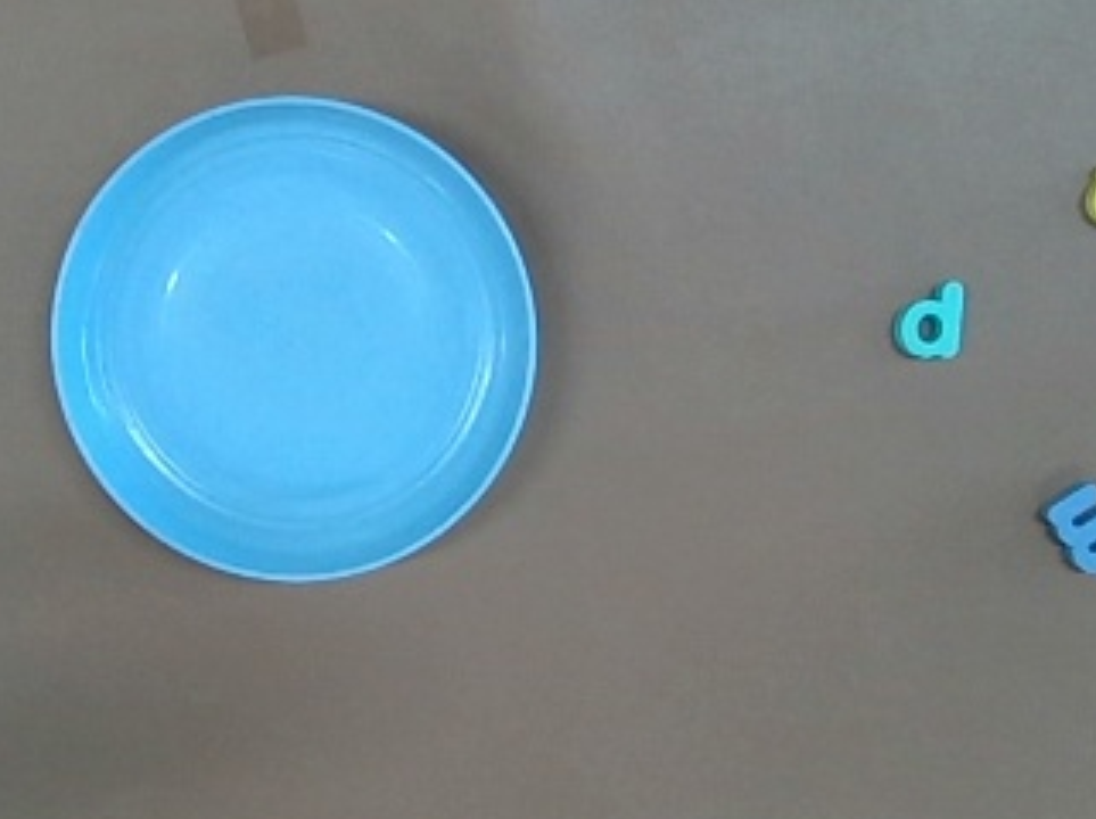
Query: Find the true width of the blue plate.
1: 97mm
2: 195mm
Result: 2: 195mm
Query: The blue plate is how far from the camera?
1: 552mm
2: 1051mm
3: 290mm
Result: 1: 552mm
